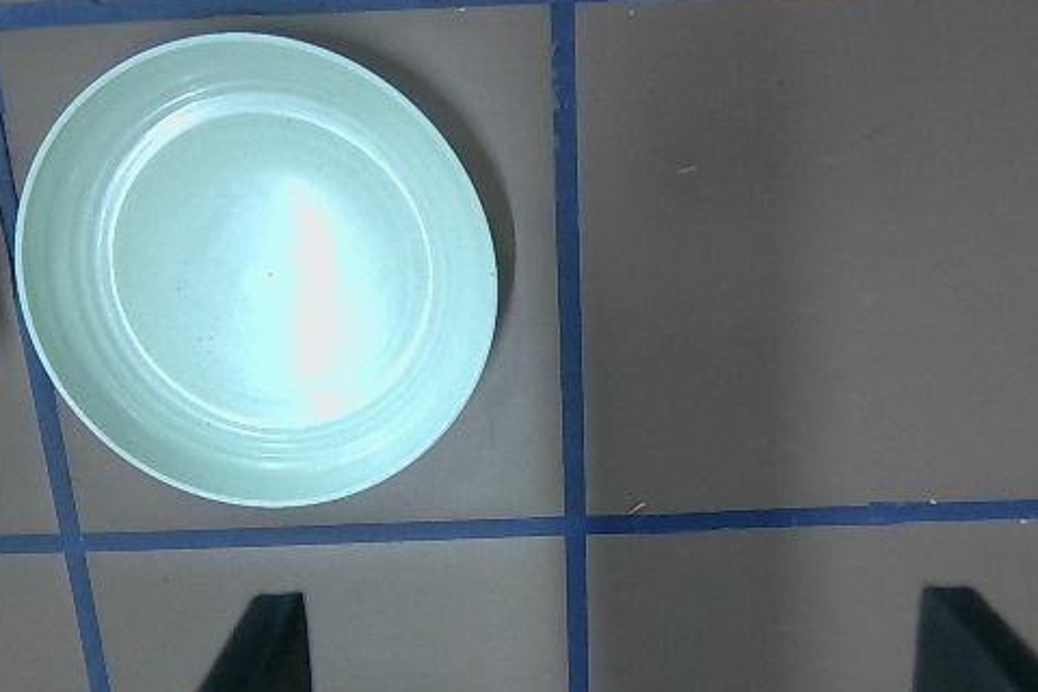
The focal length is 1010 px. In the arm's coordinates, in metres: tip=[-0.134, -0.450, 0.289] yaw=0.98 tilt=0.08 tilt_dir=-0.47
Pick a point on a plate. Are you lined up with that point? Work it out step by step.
Plate: pixel (258, 264)
Going straight down, the gripper lands at: (573, 267)
Offset right in the picture ≈ -0.135 m
Offset up in the picture ≈ 0.004 m
Picture right, in the arm's axes = (cos(yaw), sin(yaw)) = (cos(0.98), sin(0.98)) = (0.557, 0.830)
Picture up, in the arm's axes = (-sin(yaw), cos(yaw)) = (-0.830, 0.557)
Move = offset right · picture right + offset up · picture up = -0.135 · (0.557, 0.830) + 0.004 · (-0.830, 0.557) = (-0.079, -0.110) m
New position = tip + move = (-0.134, -0.450) + (-0.079, -0.110) = (-0.213, -0.560) m
Length of the move = √((-0.079)² + (-0.110)²) = 0.135 m
Lined up (within 0.02 m)? 0.135 ≥ 0.02, so no
